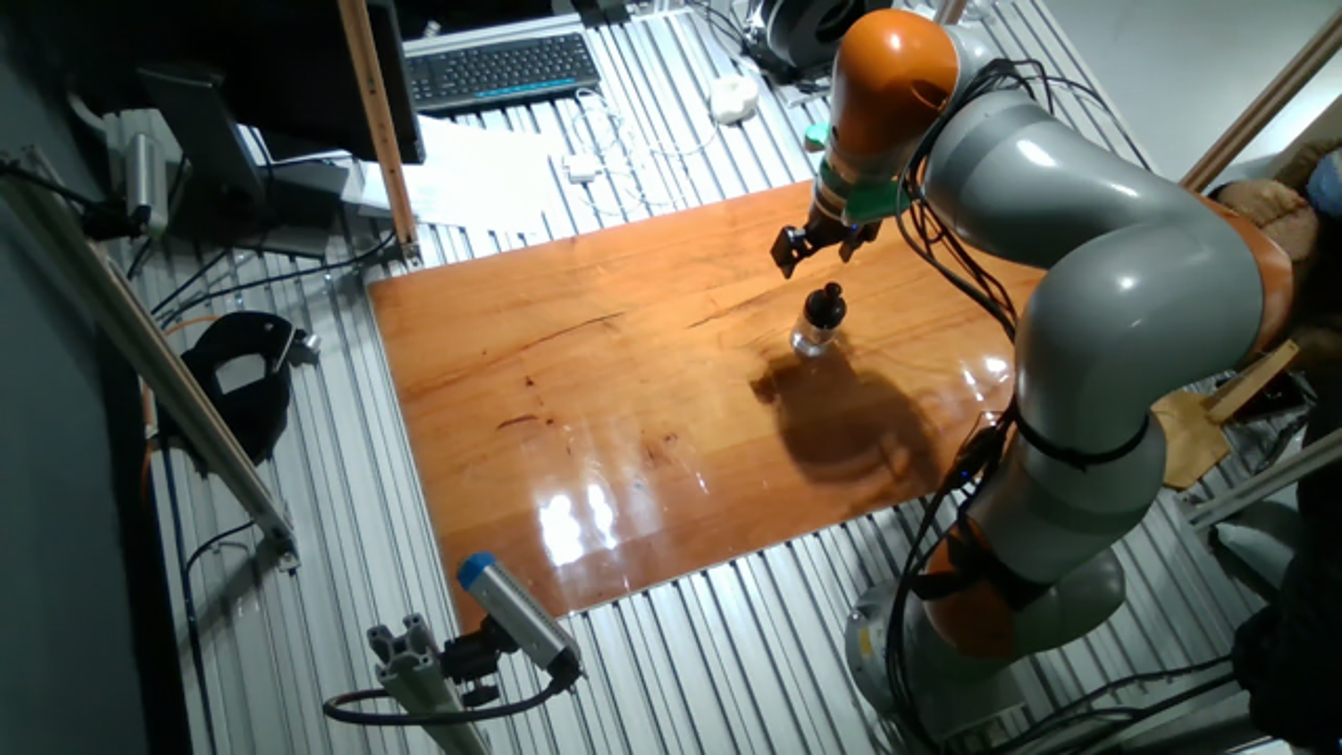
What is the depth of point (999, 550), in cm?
90.7
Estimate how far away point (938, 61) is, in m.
0.95
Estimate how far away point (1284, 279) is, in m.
0.71
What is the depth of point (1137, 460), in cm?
79.0
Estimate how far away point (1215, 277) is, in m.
0.70
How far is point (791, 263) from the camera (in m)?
1.28
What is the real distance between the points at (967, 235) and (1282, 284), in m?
0.25
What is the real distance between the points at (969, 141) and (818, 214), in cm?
35.8
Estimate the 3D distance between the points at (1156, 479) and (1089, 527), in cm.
7.0
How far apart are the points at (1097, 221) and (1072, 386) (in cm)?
16.9
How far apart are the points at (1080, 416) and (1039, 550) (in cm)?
19.0
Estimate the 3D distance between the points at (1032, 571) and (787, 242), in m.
0.53
